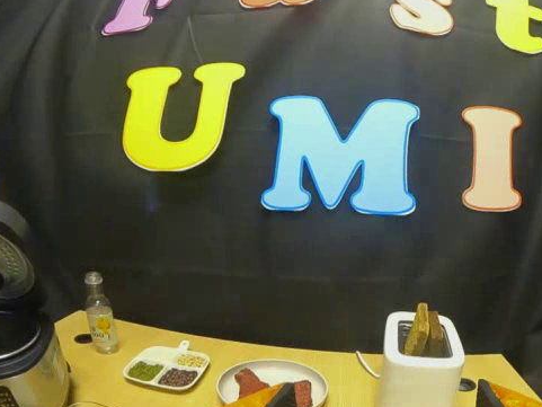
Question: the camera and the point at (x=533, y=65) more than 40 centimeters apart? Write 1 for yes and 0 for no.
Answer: 1

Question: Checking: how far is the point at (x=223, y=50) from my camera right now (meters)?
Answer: around 0.865 meters

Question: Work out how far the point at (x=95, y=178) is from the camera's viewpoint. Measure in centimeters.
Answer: around 89.5 centimeters

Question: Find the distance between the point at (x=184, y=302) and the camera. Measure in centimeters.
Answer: around 89.4 centimeters

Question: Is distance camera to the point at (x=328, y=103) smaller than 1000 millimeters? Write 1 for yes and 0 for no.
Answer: 1

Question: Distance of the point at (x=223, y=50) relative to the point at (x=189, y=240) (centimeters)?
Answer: around 54.9 centimeters

